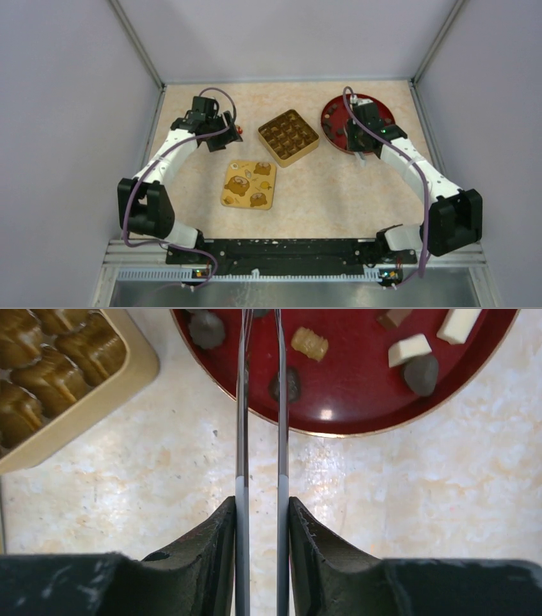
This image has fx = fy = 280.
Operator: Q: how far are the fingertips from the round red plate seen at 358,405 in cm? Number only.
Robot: 16.3
